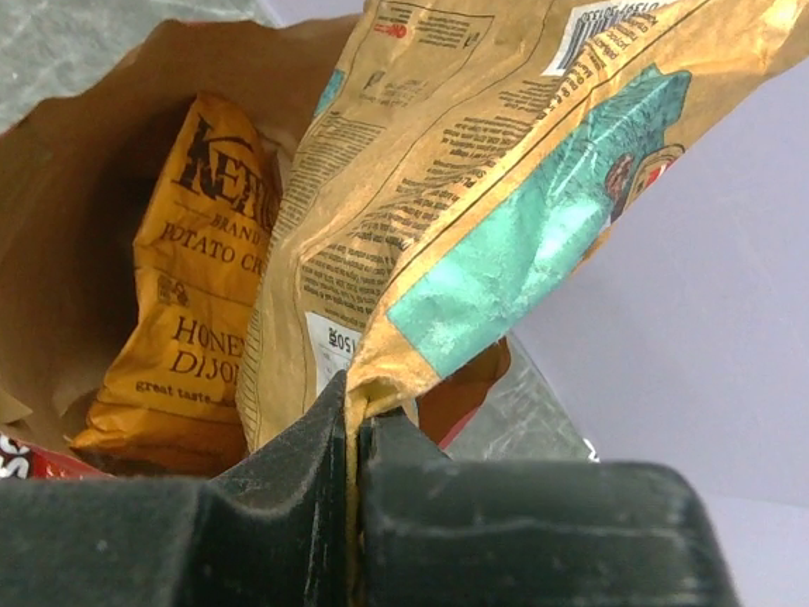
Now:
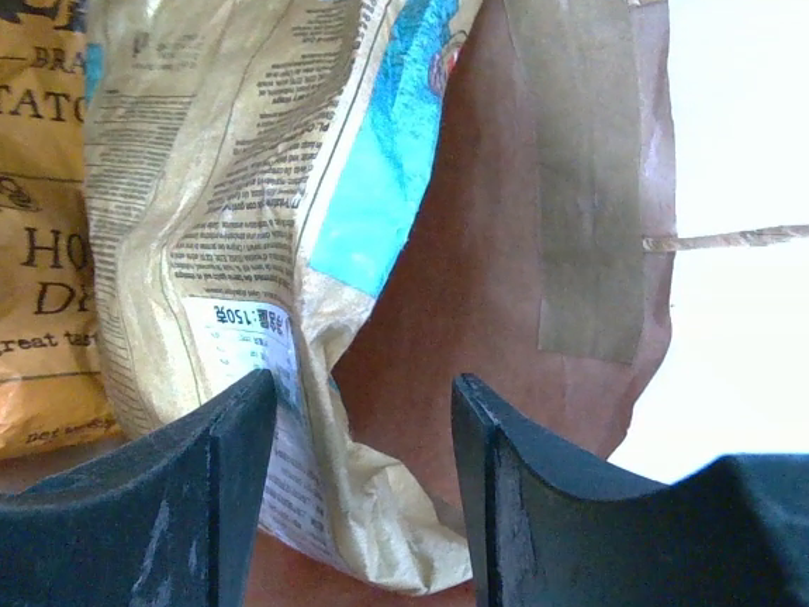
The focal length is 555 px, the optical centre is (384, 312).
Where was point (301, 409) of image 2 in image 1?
moved
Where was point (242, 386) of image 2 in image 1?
moved
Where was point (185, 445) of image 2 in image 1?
on the gripper
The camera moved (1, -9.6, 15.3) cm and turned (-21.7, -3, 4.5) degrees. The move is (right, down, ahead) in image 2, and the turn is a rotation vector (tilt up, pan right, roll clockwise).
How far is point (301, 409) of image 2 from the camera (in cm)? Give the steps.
Match in image 1: it moved, so can't triangulate
Depth by eye ~ 12.9 cm
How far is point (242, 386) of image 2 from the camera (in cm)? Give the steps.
Match in image 1: it moved, so can't triangulate
Depth by eye ~ 12.5 cm
